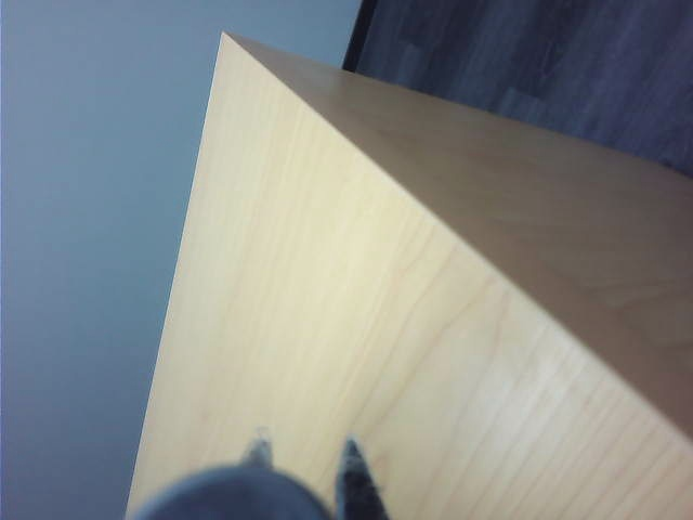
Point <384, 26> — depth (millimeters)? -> 1744 mm
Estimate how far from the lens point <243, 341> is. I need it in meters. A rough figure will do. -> 0.35 m
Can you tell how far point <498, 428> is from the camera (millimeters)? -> 151 mm
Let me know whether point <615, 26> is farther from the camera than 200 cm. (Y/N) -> N
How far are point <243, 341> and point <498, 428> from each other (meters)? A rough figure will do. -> 0.23 m
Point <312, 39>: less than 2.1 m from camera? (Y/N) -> Y
